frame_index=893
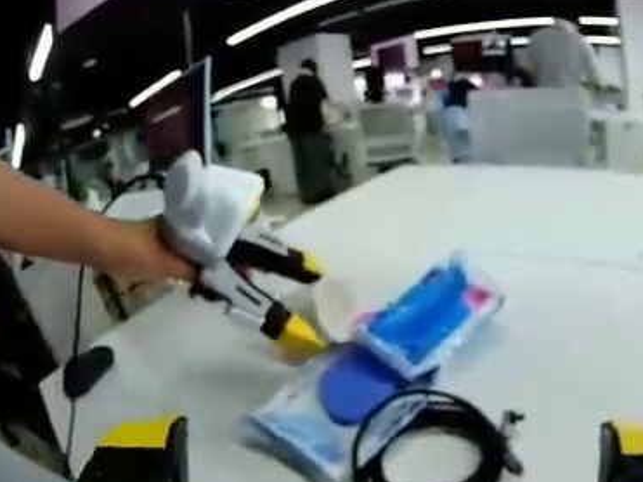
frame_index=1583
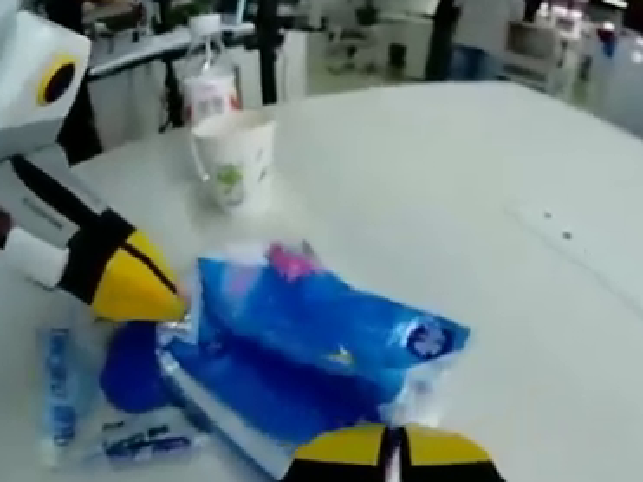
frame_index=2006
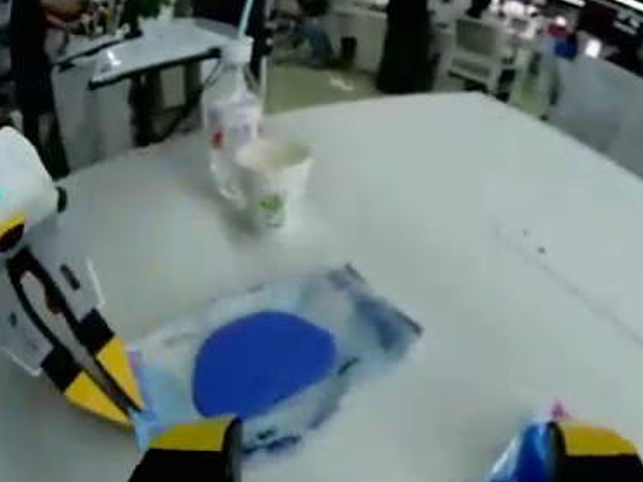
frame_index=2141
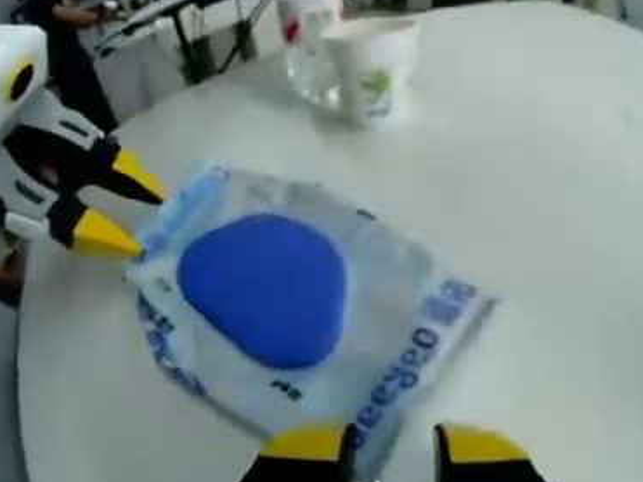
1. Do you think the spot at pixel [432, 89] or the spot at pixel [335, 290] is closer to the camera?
spot at pixel [335, 290]
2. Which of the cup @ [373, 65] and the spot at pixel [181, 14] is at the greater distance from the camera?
spot at pixel [181, 14]
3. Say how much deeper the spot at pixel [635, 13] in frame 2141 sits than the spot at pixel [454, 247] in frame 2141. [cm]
42.6
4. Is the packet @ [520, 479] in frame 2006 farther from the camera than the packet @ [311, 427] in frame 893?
No.
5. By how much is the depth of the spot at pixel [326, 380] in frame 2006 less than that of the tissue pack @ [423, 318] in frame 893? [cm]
8.9
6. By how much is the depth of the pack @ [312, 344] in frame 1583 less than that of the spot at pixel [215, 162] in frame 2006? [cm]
23.7
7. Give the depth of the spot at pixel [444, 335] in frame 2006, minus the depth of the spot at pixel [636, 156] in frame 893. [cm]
-179.4
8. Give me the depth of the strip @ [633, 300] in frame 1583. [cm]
21.4
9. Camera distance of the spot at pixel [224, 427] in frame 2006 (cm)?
9.9
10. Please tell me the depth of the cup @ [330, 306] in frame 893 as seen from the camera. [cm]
35.6
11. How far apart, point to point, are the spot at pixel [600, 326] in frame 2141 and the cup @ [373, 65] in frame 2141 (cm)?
21.9
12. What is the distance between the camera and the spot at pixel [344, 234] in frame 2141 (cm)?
19.2
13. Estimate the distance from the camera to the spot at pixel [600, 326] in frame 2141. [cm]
13.4
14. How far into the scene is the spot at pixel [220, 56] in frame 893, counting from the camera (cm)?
532.8
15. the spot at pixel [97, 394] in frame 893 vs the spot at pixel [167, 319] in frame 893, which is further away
spot at pixel [167, 319] in frame 893
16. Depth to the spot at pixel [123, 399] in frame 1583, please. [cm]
17.5
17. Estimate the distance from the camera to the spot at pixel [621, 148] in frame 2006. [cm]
82.0
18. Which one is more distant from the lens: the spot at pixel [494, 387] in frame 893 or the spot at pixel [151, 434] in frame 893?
spot at pixel [494, 387] in frame 893
